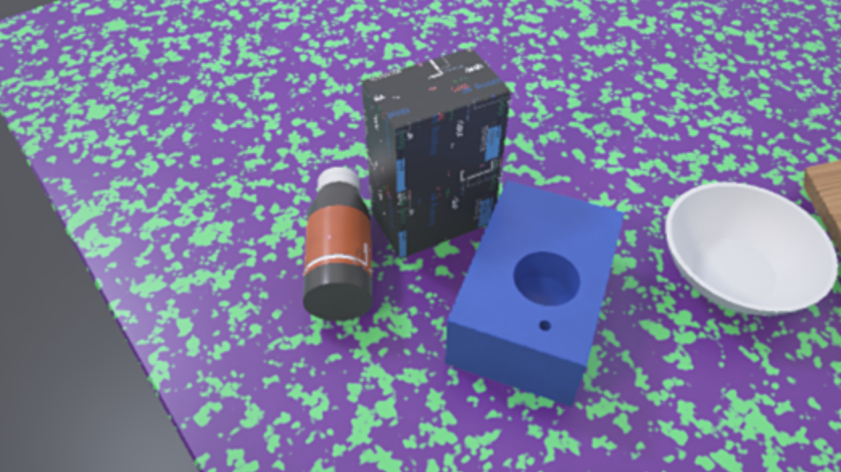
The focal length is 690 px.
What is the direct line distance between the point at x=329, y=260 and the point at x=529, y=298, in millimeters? 126 millimetres.
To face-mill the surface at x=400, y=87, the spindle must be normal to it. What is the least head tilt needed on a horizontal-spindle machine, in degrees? 90 deg.
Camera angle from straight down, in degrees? 39 deg.
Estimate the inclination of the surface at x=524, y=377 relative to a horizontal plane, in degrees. 90 deg.
